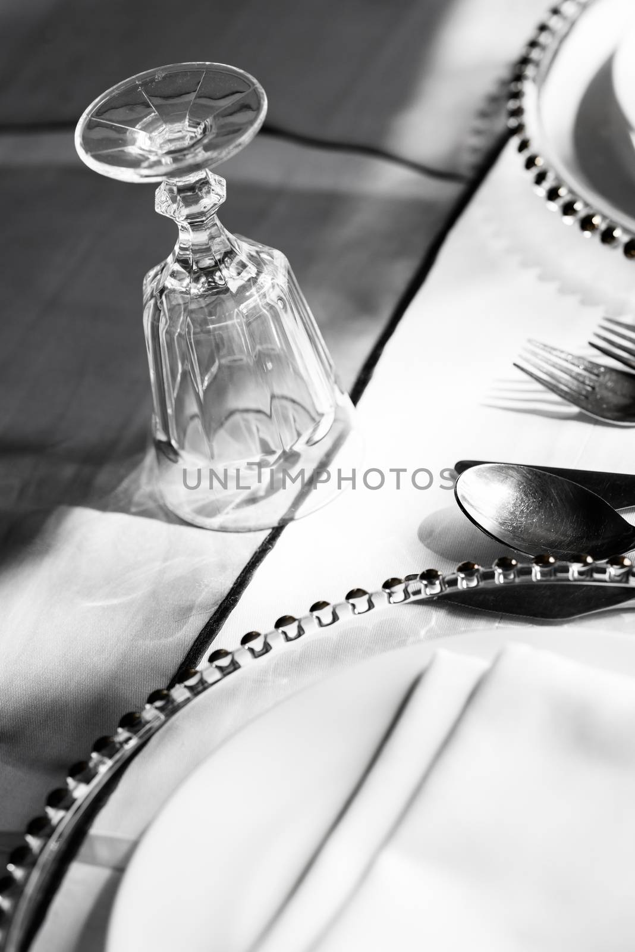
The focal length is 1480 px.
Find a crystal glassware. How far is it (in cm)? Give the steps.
Pixel: (220, 314)
Edge pixels: (159, 71), (277, 523)
Size in pixels = sqrt((277 - 159)^2 + (523 - 71)^2) = 467 px
True size ≈ 14.5 cm
Depth = focal length * true size / size in pixels = 1480 * 14.5 / 467 = 46.0 cm
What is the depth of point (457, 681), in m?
0.362
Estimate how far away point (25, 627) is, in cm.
44.1
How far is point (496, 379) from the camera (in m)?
0.478
